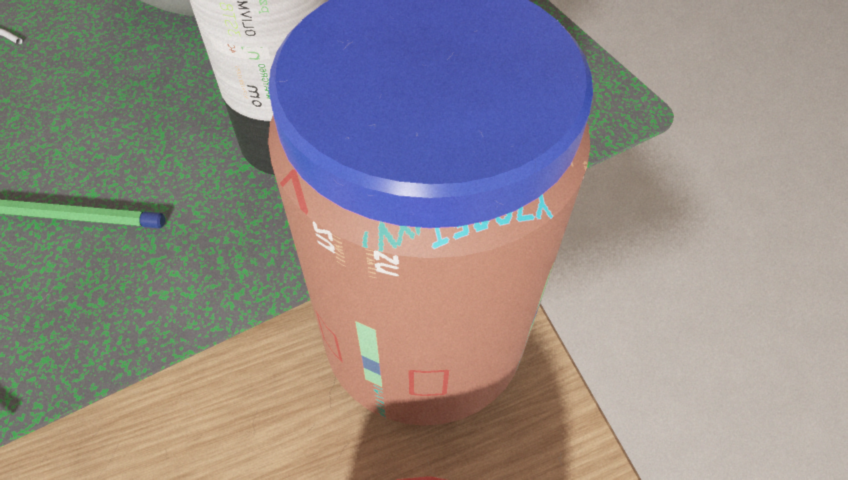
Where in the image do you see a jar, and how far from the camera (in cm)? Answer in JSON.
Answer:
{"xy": [428, 188], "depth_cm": 13.0}

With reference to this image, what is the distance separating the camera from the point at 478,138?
13.7 cm

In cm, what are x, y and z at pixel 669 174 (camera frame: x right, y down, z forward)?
(58.3, -15.6, 146.8)

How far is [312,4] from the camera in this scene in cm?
25.2

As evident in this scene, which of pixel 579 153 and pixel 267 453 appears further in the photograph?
pixel 267 453

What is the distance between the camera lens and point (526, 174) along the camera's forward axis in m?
0.133

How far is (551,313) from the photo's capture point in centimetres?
125.3

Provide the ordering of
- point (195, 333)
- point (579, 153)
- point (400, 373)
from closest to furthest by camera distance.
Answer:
point (579, 153) < point (400, 373) < point (195, 333)

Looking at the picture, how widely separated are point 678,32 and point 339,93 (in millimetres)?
1879

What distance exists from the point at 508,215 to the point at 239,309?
171 mm

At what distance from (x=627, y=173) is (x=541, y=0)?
44.59 inches

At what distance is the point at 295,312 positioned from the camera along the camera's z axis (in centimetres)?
28.0

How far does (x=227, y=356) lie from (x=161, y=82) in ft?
0.604

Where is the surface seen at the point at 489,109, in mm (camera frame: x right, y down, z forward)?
(15, -30, 143)

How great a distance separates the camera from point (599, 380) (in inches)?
46.17

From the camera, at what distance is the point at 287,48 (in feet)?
0.505

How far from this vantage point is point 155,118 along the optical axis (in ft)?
1.130

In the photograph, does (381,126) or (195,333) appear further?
(195,333)
